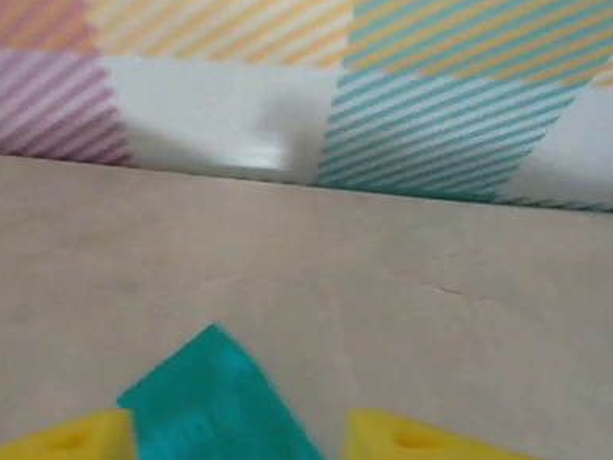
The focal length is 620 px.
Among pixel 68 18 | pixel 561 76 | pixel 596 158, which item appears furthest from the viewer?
pixel 596 158

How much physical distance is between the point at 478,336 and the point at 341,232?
0.072 metres

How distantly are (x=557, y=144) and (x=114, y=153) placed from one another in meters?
0.193

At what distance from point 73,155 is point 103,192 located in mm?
27

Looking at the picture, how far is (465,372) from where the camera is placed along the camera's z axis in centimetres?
26.5

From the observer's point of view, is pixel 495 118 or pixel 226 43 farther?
pixel 495 118

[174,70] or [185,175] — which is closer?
[174,70]

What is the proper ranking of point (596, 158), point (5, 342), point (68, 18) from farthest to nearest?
1. point (596, 158)
2. point (5, 342)
3. point (68, 18)

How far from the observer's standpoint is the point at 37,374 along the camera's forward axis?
0.804 feet

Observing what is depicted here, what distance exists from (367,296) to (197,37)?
0.131 meters

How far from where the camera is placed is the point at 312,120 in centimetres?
25.2

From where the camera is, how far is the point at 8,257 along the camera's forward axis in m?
0.261

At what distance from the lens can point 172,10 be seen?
0.195m

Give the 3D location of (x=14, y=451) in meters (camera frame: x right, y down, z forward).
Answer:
(-0.036, 0.027, 0.073)

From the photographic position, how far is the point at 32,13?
0.197 metres

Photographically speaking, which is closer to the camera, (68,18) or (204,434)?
(68,18)

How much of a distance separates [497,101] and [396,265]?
8.2 cm

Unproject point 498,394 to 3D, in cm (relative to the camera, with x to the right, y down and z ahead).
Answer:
(7.7, 6.7, 26.3)

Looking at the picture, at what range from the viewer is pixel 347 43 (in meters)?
0.209

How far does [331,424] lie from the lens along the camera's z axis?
251mm

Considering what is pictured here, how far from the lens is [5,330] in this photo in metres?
0.250

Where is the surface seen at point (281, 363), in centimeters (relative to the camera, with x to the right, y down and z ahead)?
(-1.1, 5.5, 25.8)

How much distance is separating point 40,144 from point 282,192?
0.379 feet
